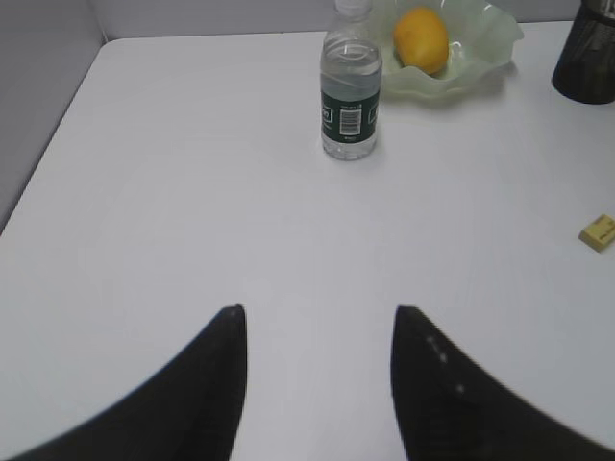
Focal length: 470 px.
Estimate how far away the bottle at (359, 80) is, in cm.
44.6
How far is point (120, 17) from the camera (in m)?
0.675
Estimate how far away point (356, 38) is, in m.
0.428
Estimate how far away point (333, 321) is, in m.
0.377
